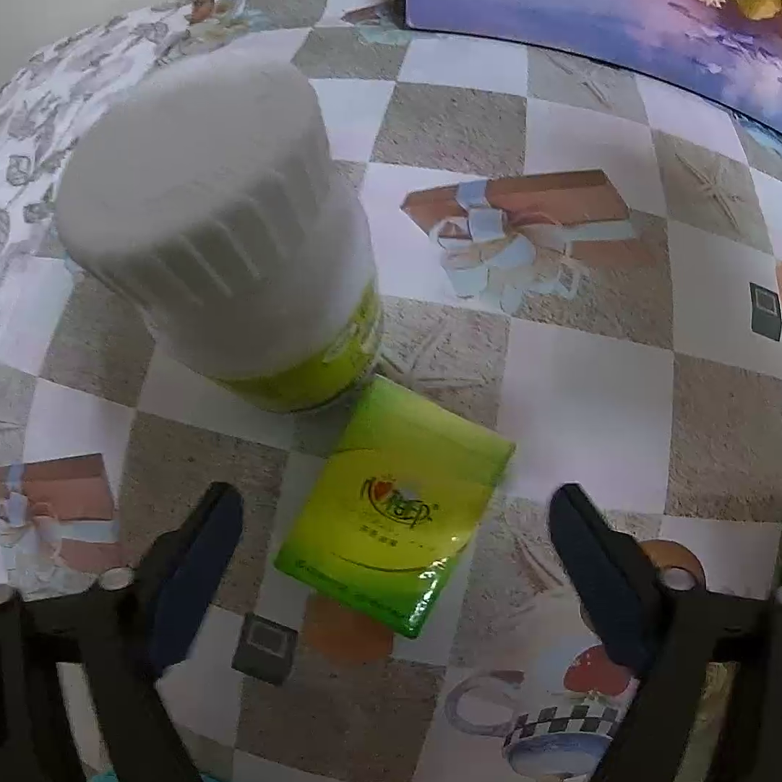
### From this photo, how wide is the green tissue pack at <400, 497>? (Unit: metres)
0.045 metres.

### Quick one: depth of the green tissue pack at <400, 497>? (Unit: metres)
0.117 metres.

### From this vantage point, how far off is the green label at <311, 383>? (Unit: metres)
0.111 metres.

